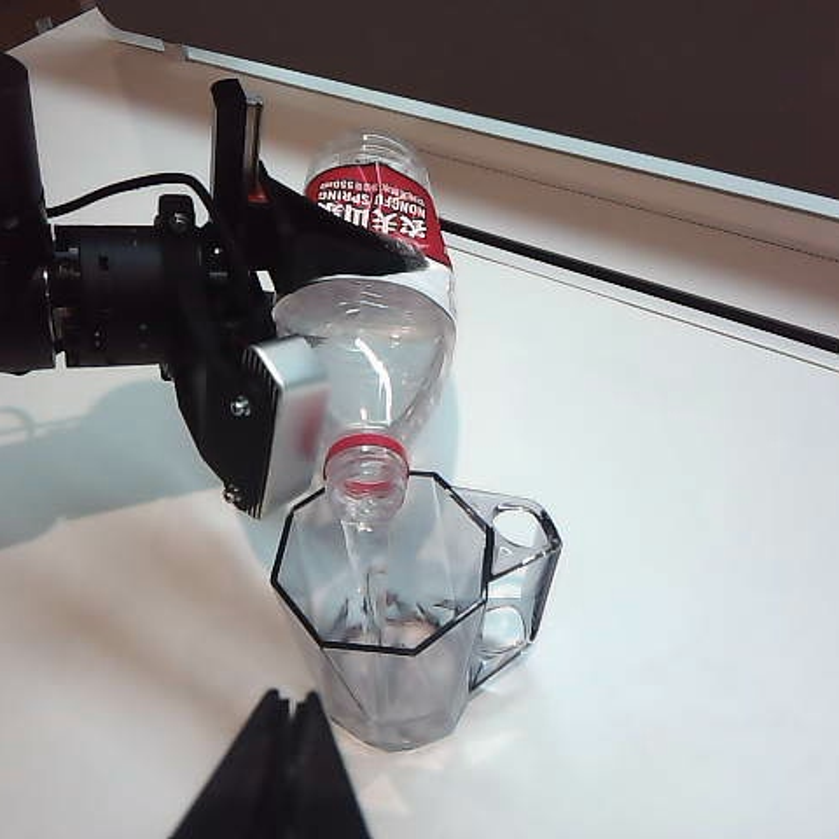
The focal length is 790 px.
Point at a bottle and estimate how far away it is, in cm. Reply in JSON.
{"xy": [381, 331], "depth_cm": 28.2}
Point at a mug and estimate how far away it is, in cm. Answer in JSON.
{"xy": [471, 560], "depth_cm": 31.2}
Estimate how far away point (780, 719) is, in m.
0.341
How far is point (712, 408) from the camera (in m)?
0.465
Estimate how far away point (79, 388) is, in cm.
51.5
